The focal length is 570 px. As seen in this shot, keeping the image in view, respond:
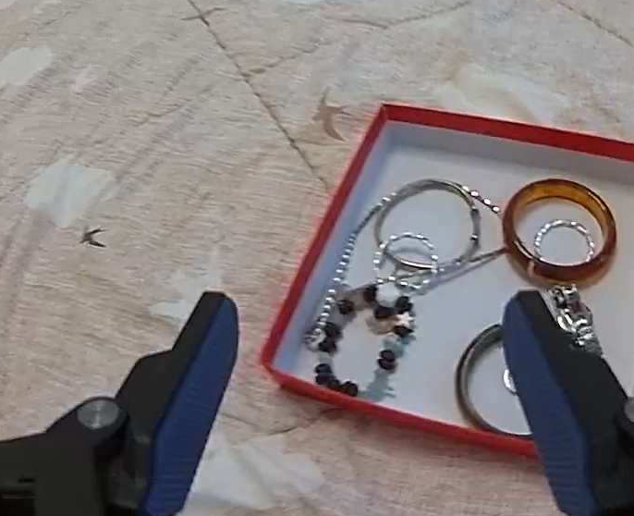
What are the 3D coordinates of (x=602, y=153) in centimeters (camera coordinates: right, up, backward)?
(18.9, 6.4, -33.8)

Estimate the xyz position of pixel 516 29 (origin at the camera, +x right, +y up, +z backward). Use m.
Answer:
(0.181, 0.205, -0.464)

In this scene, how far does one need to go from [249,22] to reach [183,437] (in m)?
0.53

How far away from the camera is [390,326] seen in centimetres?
33.8

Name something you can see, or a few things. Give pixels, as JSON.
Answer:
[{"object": "thin rhinestone chain", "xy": [341, 269]}, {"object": "small twisted silver ring", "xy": [564, 240]}]

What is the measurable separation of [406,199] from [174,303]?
17.2 centimetres

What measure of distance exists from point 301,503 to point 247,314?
0.13m

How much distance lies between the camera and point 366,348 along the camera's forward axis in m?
0.33

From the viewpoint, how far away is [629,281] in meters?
0.32

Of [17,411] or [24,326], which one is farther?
[24,326]

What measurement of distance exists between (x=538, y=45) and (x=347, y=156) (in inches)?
8.03

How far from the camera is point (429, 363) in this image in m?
0.32

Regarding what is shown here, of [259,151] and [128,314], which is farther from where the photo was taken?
[259,151]

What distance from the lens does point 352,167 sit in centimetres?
37.0

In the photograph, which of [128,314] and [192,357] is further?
[128,314]

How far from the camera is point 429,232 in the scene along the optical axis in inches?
14.47

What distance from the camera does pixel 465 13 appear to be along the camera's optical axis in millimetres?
491

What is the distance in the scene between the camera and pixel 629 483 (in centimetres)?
6.8
